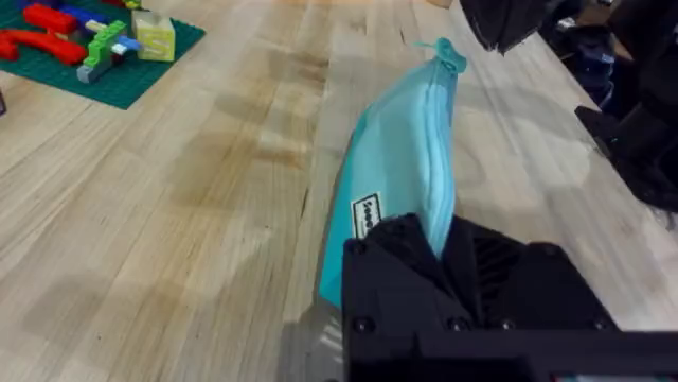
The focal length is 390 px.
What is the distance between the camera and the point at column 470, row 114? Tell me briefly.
That's 47.1cm.
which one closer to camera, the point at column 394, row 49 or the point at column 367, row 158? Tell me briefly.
The nearer one is the point at column 367, row 158.
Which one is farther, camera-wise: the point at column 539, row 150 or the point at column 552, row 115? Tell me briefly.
The point at column 552, row 115.
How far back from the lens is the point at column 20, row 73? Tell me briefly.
Roughly 28.5cm from the viewpoint.
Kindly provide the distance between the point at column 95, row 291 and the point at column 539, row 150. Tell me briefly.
Around 46.0cm, point to point.
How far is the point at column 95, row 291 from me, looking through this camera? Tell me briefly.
That's 19.6cm.
